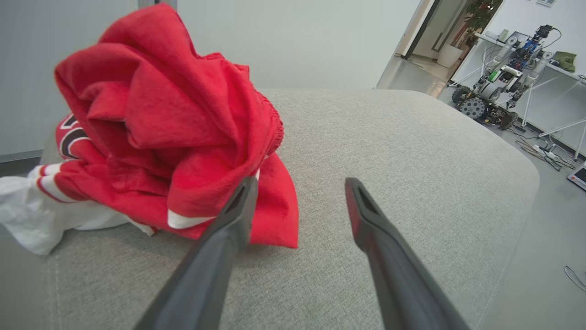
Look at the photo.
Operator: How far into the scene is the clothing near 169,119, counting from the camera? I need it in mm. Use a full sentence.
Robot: The clothing near 169,119 has a depth from the camera of 124 millimeters.
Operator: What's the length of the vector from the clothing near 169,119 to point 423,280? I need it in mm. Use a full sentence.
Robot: As the crow flies, the clothing near 169,119 to point 423,280 is 136 millimeters.
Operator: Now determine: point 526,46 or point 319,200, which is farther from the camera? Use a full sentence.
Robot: Out of point 526,46 and point 319,200, the one further from the camera is point 526,46.
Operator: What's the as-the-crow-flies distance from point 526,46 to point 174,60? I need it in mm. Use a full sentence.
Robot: distance from point 526,46 to point 174,60 is roughly 2954 millimeters
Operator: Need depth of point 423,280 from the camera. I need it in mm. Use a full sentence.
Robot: From the lens, point 423,280 is about 62 millimeters away.
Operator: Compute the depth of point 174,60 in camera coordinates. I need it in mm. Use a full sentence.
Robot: In camera coordinates, point 174,60 has a depth of 117 millimeters.
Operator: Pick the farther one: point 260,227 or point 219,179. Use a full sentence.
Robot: Between point 260,227 and point 219,179, the one lying at greater depth is point 260,227.
